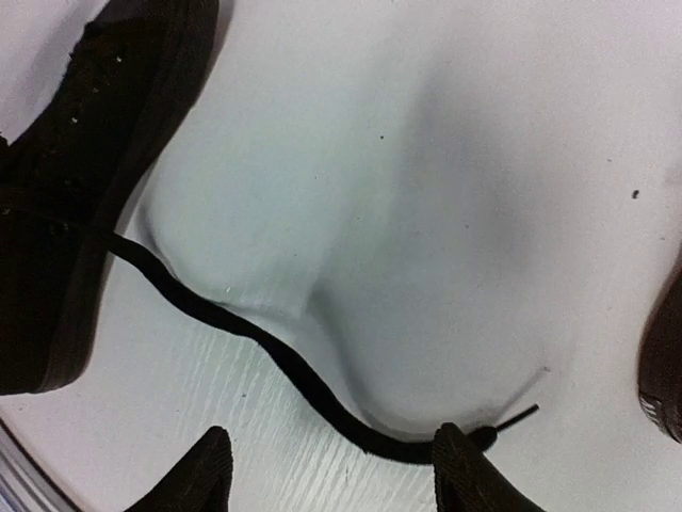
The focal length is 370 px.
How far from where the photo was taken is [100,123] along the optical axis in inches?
4.76

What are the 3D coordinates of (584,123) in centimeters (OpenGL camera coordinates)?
(10.7, 5.7, -12.4)

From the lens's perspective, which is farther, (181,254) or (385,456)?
(181,254)

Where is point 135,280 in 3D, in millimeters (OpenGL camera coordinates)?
(-95, -11, -159)

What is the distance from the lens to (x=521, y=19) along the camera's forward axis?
0.430ft

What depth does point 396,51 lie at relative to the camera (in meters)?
0.14

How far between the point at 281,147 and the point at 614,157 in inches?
5.65

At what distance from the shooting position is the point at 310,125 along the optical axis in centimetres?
14.7

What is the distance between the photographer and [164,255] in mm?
157

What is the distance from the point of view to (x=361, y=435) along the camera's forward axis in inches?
5.28

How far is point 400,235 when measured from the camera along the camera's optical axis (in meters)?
0.14

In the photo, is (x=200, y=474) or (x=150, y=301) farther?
(x=150, y=301)

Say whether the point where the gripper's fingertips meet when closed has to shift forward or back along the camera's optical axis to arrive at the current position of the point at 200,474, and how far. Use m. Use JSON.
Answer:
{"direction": "back", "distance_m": 0.024}

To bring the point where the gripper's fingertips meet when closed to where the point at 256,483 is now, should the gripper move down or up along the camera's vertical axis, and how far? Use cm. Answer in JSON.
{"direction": "down", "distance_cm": 5.1}

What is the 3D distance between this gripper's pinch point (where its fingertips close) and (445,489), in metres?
0.03

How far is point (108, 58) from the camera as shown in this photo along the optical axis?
119 millimetres

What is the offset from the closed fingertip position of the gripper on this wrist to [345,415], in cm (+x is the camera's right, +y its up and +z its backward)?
(0.3, -1.1, -4.2)

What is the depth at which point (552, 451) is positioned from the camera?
11.8 cm

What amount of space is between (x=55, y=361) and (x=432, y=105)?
0.21 meters

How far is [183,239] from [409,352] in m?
0.11

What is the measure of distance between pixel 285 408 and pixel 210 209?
90 mm

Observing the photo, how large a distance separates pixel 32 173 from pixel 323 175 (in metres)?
0.12

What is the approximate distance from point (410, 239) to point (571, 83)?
4.05 inches

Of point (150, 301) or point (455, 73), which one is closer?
point (455, 73)

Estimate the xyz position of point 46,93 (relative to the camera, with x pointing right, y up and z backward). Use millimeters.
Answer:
(-207, 118, -191)
